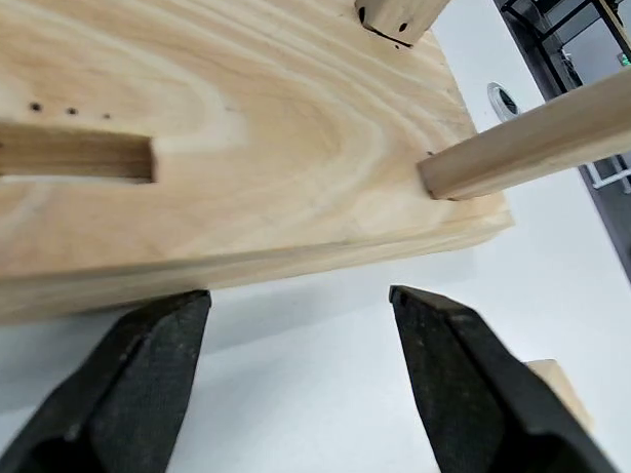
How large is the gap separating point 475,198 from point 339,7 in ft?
0.369

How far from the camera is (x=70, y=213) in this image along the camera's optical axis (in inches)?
2.55

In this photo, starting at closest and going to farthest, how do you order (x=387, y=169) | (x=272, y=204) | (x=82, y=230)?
(x=82, y=230) < (x=272, y=204) < (x=387, y=169)

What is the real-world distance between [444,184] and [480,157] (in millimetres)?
17

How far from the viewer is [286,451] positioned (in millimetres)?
100

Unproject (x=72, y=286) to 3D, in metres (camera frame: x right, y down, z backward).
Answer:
(-0.054, 0.011, -0.068)

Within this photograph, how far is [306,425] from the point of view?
4.18 inches

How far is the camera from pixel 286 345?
0.115 m

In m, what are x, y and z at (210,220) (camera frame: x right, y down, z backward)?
(-0.026, -0.004, -0.079)

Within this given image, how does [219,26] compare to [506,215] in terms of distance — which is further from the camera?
[506,215]

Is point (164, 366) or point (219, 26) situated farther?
point (219, 26)

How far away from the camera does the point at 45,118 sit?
6.9 cm

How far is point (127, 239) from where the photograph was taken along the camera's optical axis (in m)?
0.068

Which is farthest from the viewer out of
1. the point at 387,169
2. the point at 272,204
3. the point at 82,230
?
the point at 387,169

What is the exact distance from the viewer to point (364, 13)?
0.161 m

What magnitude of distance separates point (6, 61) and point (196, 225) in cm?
5.4

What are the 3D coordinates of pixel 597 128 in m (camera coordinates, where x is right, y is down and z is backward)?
(0.089, -0.034, -0.102)

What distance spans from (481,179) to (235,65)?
0.101m

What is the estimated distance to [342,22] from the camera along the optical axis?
0.154 metres

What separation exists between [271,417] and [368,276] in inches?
2.98

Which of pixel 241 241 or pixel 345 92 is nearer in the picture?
pixel 241 241

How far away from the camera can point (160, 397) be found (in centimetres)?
6.6

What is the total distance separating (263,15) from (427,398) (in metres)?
0.139
